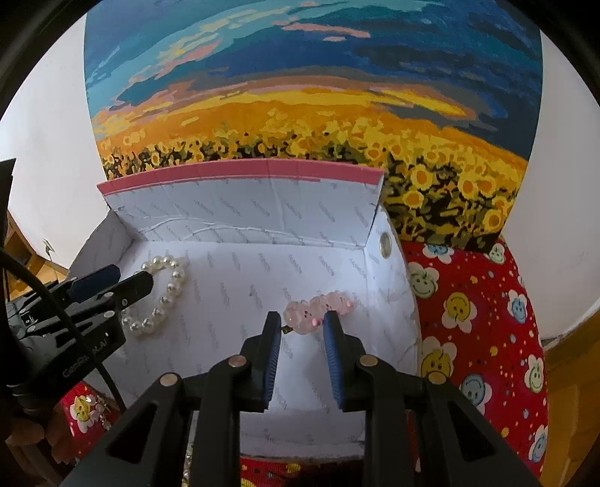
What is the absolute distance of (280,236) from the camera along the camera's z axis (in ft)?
0.676

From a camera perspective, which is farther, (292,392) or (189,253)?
(189,253)

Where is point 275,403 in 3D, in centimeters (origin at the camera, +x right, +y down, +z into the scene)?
(-1.6, 9.1, 12.3)

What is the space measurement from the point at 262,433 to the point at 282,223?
0.524 feet

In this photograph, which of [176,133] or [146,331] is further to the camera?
[176,133]

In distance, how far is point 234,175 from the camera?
15.3cm

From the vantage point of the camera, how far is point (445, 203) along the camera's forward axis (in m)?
0.177

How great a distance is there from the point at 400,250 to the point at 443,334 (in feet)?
0.269

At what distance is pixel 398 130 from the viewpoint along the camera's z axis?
0.146m

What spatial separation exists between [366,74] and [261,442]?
0.839 ft

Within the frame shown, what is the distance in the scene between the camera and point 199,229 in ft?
0.691

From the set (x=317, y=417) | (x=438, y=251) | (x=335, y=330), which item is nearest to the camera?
(x=335, y=330)

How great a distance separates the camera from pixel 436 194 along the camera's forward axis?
0.174 m

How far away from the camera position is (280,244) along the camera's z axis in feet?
0.688

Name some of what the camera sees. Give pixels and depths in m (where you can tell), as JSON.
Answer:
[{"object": "pink bead bracelet", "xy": [317, 309]}, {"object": "red cloth", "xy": [469, 300], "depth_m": 0.163}]

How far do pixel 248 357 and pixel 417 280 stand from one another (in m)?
0.160

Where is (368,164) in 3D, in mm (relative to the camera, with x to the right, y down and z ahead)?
(55, -78, 171)

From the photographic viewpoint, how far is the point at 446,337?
145 millimetres
